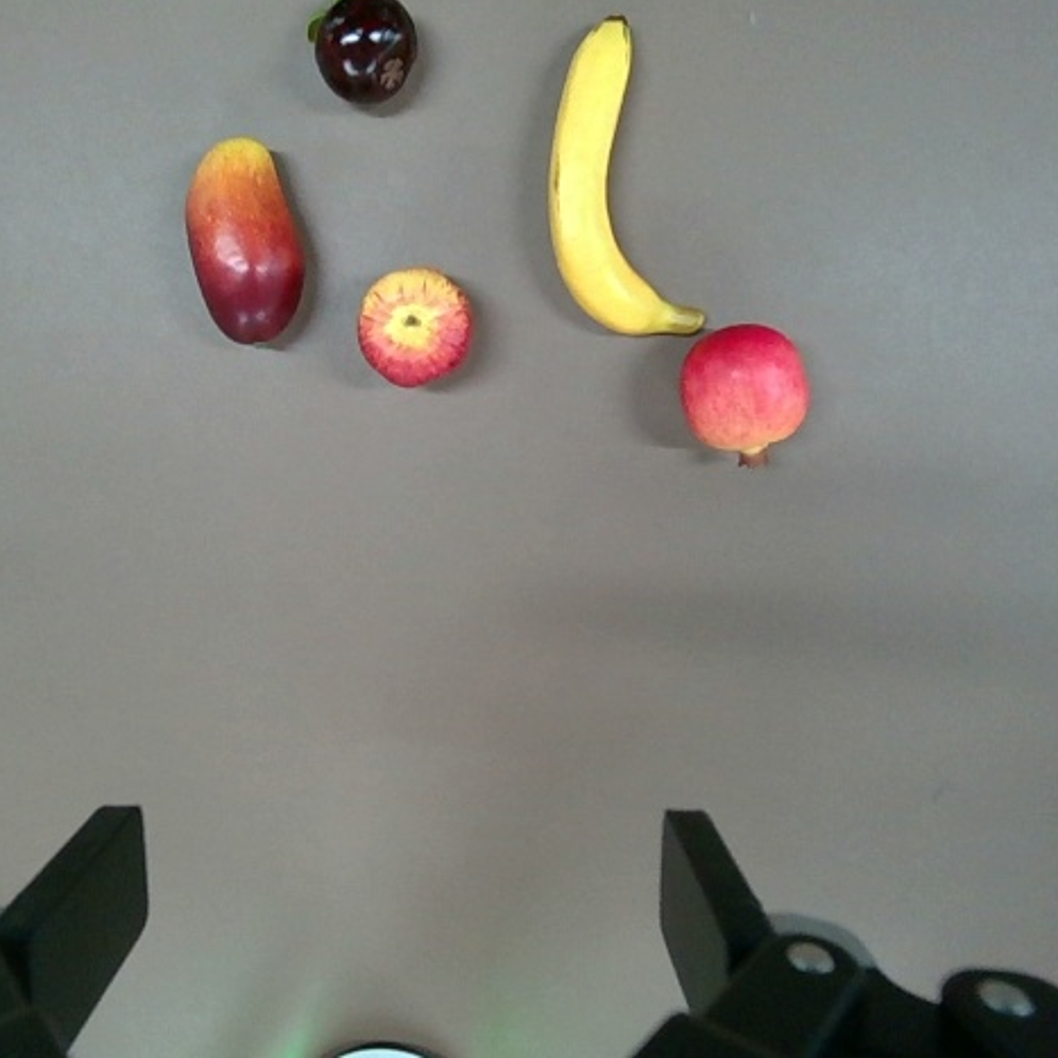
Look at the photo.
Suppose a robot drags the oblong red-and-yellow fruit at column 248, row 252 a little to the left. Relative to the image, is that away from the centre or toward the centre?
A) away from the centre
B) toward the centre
A
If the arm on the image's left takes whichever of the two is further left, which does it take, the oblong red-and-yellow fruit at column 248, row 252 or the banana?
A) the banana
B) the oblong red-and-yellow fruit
B
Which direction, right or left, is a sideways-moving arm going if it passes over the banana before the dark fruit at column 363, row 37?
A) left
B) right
A
